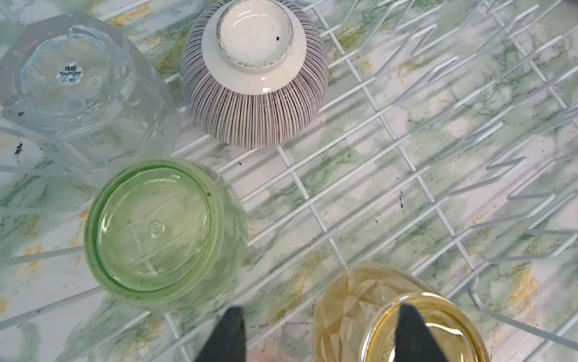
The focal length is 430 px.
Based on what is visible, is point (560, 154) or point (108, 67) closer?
point (108, 67)

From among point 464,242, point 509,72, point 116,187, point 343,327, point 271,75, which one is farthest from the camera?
point 509,72

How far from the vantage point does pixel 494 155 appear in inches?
14.06

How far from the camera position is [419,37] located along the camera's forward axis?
368 millimetres

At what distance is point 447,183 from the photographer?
35.0cm

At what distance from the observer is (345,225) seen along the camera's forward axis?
338 millimetres

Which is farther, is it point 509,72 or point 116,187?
point 509,72

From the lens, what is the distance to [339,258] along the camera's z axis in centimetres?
33.3

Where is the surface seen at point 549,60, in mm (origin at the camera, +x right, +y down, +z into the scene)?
(247, -105, 376)

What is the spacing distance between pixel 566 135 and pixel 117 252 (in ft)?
1.19

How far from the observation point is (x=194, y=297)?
0.775 ft

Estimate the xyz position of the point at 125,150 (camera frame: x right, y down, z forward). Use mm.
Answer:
(-94, -19, 260)

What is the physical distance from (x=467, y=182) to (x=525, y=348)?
117 millimetres

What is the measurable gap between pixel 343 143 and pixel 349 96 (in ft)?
0.12

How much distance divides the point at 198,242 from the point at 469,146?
9.56 inches

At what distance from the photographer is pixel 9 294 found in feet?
1.04

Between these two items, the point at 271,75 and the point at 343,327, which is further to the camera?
the point at 271,75

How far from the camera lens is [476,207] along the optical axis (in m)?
0.35

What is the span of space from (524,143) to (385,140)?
0.408ft

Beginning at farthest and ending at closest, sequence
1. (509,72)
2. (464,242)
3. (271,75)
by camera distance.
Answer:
(509,72) > (464,242) > (271,75)

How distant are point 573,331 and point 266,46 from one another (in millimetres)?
305

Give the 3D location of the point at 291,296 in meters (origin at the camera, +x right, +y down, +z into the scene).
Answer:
(0.004, 0.072, 0.329)

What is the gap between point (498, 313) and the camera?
0.34m
